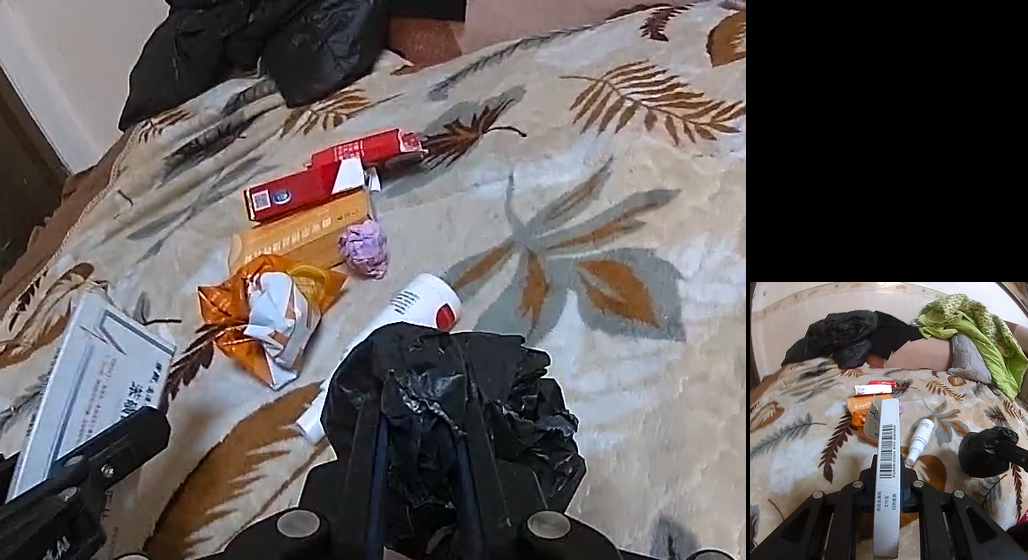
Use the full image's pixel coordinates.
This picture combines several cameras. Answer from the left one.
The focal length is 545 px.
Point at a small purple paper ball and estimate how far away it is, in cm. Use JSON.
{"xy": [366, 247], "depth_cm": 31.5}
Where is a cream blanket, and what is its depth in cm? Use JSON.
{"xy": [733, 233], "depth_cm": 24.4}
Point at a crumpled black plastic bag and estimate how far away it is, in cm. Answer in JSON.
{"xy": [449, 410], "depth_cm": 11.6}
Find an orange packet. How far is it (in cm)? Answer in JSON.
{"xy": [300, 243], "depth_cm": 34.3}
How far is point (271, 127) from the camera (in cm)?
57.9
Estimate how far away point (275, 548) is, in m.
0.068
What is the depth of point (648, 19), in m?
0.502
